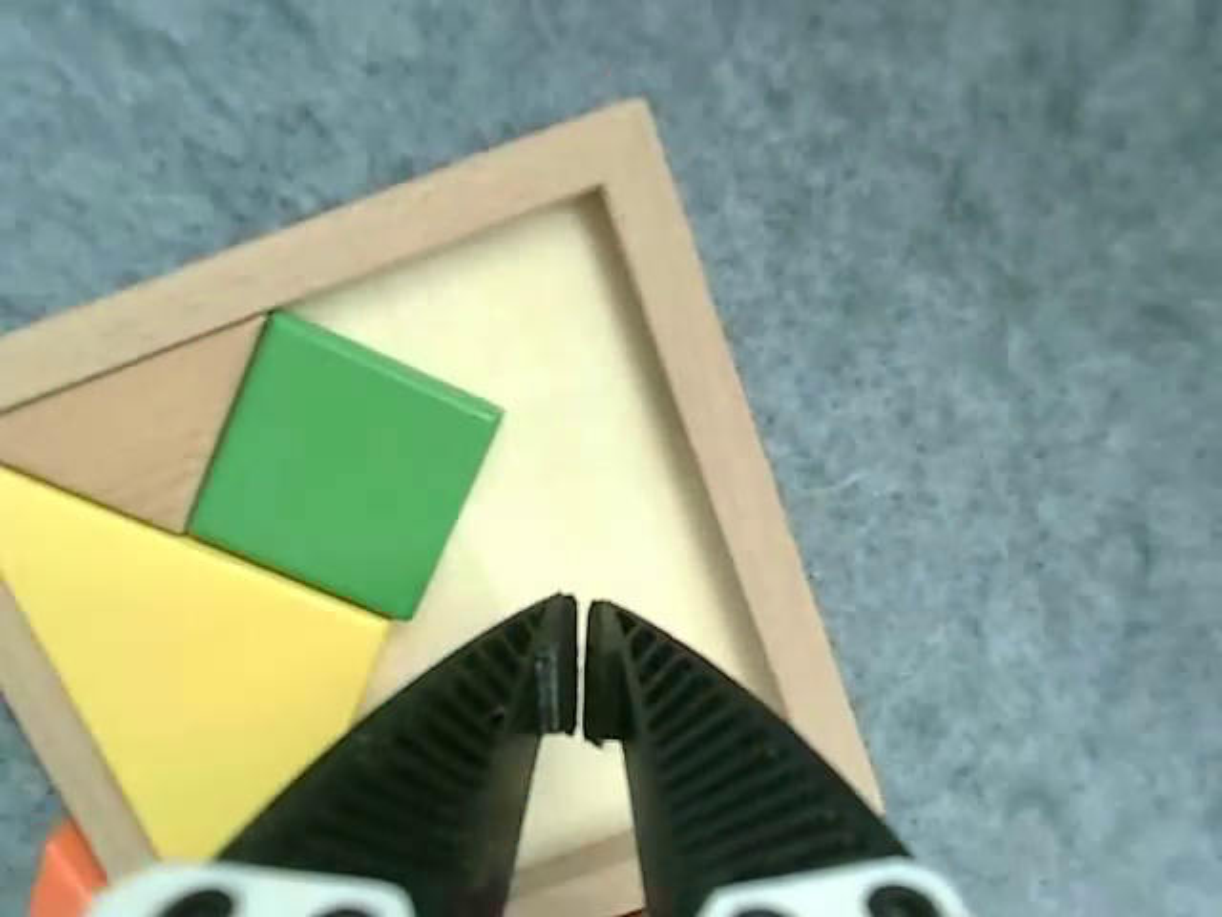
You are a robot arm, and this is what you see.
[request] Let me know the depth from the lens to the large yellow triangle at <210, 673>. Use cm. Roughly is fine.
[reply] Approx. 13 cm.
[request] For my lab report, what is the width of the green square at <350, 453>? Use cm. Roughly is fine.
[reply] Approx. 3 cm.
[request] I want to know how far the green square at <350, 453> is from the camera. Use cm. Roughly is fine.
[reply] Approx. 12 cm.
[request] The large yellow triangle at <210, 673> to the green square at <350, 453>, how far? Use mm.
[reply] Approx. 41 mm.
